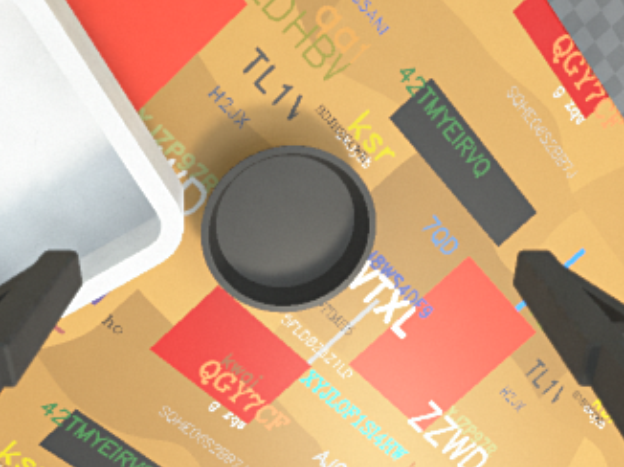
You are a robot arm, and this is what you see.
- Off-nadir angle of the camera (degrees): 24°
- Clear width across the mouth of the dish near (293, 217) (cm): 7 centimetres
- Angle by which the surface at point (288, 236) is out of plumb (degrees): 90°
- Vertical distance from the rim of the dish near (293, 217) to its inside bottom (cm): 1 centimetre
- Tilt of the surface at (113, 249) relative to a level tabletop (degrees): 89°
